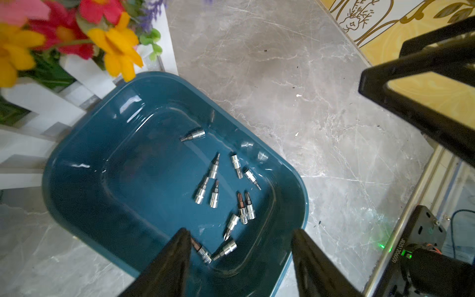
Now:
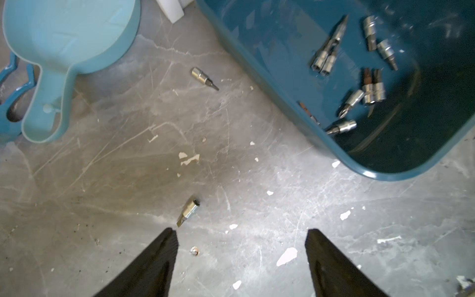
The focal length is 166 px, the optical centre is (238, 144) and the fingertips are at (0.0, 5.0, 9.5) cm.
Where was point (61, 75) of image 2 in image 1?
out of view
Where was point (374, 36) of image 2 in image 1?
[240, 169]
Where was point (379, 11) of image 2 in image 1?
[240, 149]
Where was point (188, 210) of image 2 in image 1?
out of view
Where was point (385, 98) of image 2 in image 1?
[255, 217]
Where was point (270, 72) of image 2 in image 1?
[156, 208]
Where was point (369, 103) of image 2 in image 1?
[244, 223]
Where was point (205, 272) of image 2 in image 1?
out of view
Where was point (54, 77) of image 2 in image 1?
out of view
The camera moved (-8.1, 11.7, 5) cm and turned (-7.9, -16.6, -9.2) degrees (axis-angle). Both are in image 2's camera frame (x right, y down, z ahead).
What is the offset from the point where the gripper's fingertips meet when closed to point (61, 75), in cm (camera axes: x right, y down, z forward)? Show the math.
In image 1: out of view, so can't triangulate
Depth: about 17.5 cm
Right of the camera: about -18.8 cm
Down from the camera: about -6.8 cm
Offset = (right, down, depth) - fingertips = (-18.8, -6.8, 17.5) - (0.0, 5.0, 9.5) = (-18.8, -11.8, 8.0) cm
If I closed now, would that point be between the fingertips? no
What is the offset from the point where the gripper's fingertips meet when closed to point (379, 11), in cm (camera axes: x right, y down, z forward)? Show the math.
In image 1: (240, 149)
Lens distortion: small
With the camera's turn undone = (240, 149) rotated by (7.9, 16.6, 9.2) degrees = (291, 130)
Parallax in y = 130 - 11 = 119 px
Pixels from centre = 130 - 144 = -14 px
Depth = (focal length * move down - pixels from centre * move ahead) / parallax = (166 * 11.7 - (-14) * 5) / 119 = (1942.2 - (-70)) / 119 = 2012.2 / 119 = 16.9 cm
Right of the camera: about 14.4 cm
Down from the camera: about -12.8 cm
Offset = (right, down, depth) - fingertips = (14.4, -12.8, 16.9) - (0.0, 5.0, 9.5) = (14.4, -17.8, 7.4) cm
If I closed now, would that point be between the fingertips? no
